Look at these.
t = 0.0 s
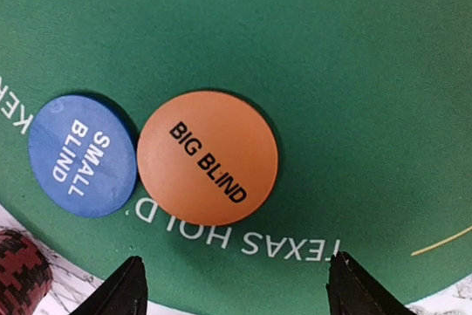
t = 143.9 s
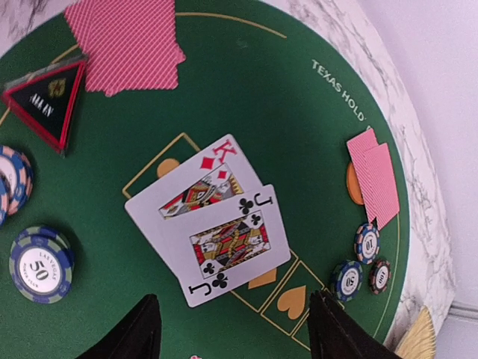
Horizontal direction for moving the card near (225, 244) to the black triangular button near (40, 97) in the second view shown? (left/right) left
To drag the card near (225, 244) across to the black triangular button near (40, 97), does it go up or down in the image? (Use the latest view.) up
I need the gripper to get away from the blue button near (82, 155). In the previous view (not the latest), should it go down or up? down
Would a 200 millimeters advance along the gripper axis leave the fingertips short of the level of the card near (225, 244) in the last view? No
